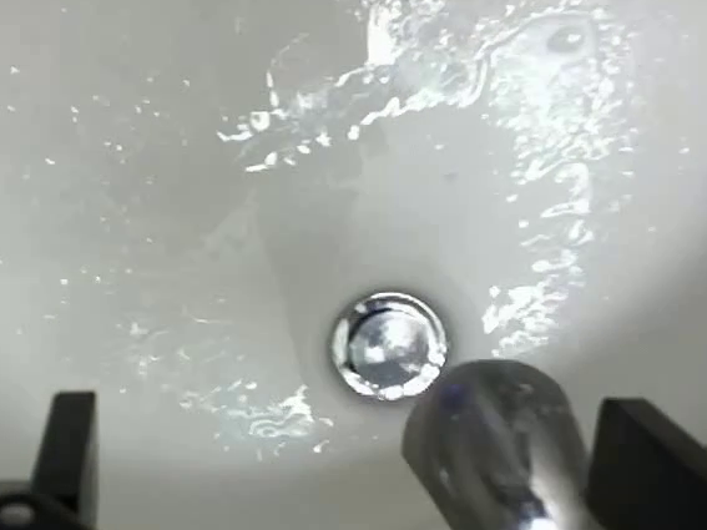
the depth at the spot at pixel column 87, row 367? 29.2 centimetres.
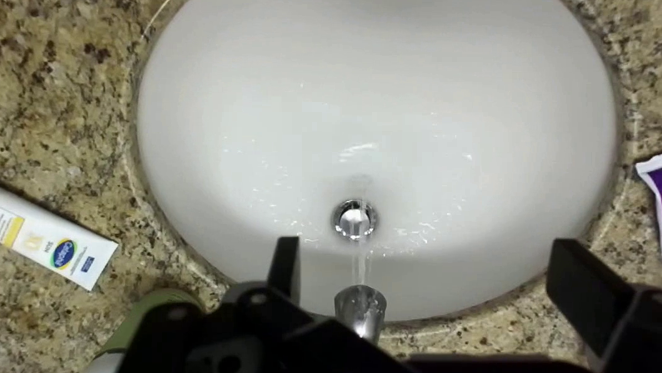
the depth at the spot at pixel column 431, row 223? 41.2 centimetres.
